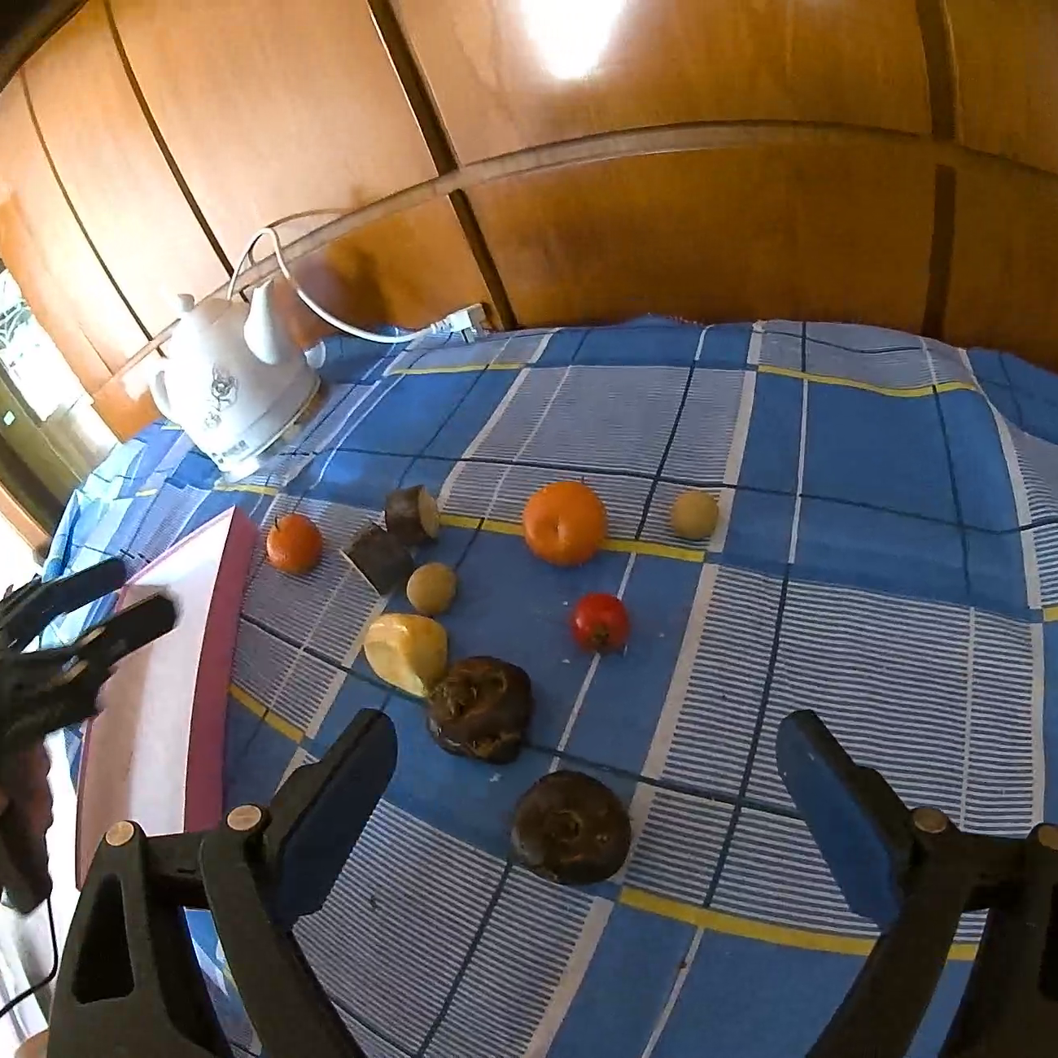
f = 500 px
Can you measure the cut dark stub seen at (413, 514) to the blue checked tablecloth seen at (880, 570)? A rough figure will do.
25cm.
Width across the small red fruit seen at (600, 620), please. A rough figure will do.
3cm.
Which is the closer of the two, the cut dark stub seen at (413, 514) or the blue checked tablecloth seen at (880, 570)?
The blue checked tablecloth.
